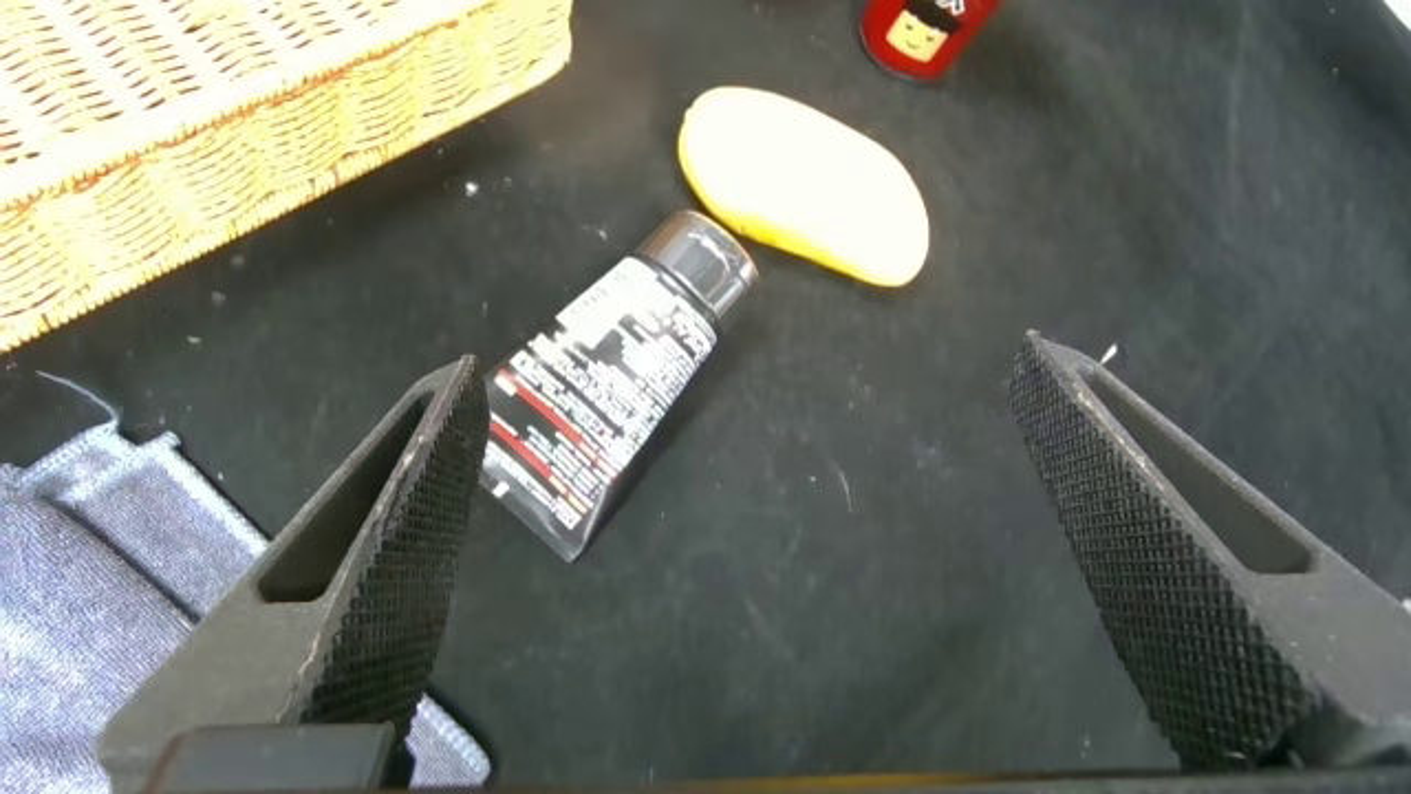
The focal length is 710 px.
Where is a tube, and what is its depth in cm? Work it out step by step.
Location: (607, 400)
Edges: (509, 506), (696, 214)
Size in the image = √((696 − 509)² + (506 − 214)²) = 347 px
Physical size ≈ 13.0 cm
Distance = focal length × physical size ÷ size in the image = 710 × 13.0 ÷ 347 = 26.6 cm
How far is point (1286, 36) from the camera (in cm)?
50.5
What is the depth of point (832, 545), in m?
0.289
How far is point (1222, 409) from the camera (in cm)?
37.3
